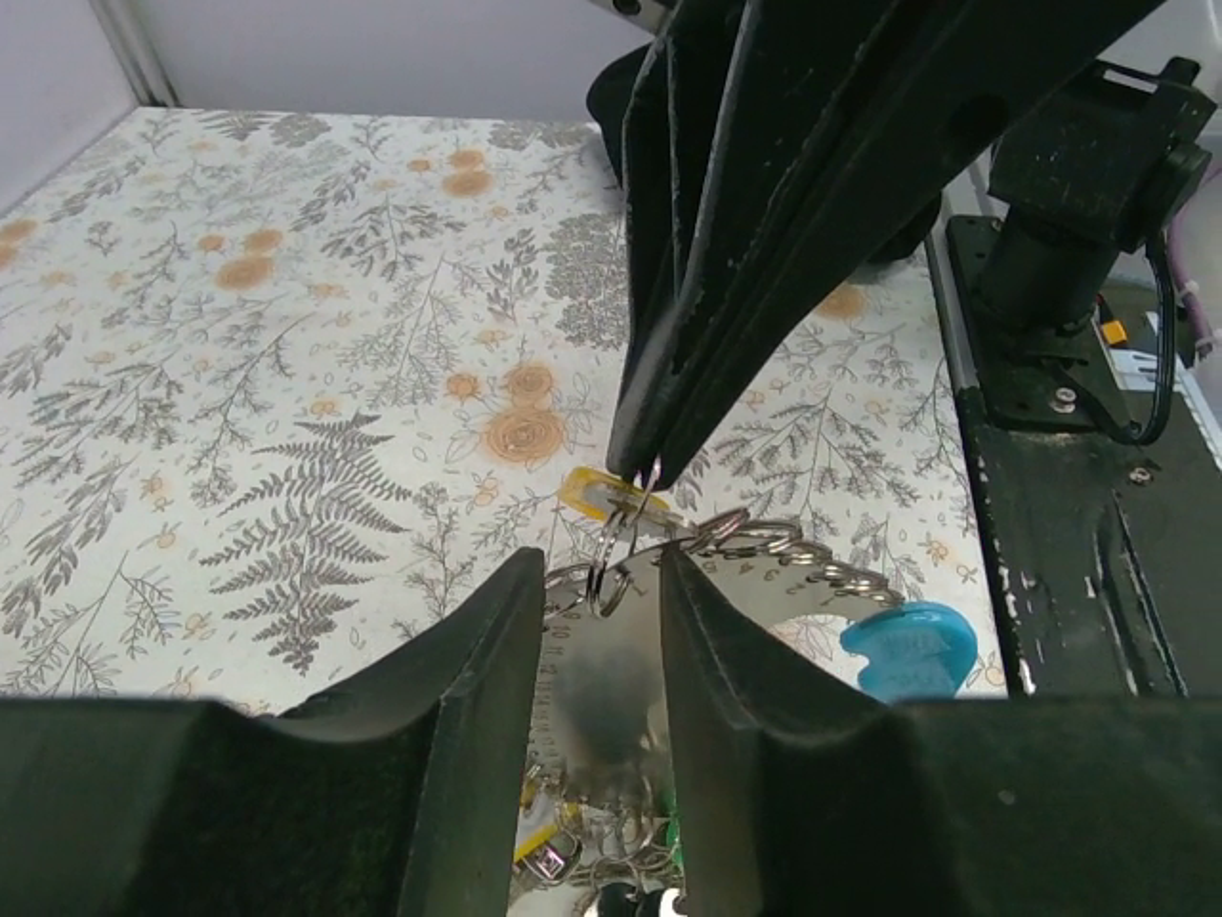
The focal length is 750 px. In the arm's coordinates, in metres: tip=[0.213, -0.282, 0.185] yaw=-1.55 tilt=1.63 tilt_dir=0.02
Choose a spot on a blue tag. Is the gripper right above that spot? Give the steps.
Blue tag: at (919, 648)
Going straight down, the gripper lands at: (601, 604)
Gap right in the image ≈ 0.073 m
Gap up in the image ≈ -0.002 m
Image right, in the arm's axes = (cos(yaw), sin(yaw)) = (cos(-1.55), sin(-1.55)) = (0.021, -1.000)
Image up, in the arm's axes = (-sin(yaw), cos(yaw)) = (1.000, 0.021)
Move = gap right * image right + gap up * image up = 0.073 * (0.021, -1.000) + (-0.002) * (1.000, 0.021) = (0.000, -0.073) m
New position = tip + move = (0.213, -0.282) + (0.000, -0.073) = (0.213, -0.355) m
Length of the move = sqrt(0.000^2 + (-0.073)^2) = 0.073 m
Lined up (within 0.02 m)? 0.073 >= 0.02, so no
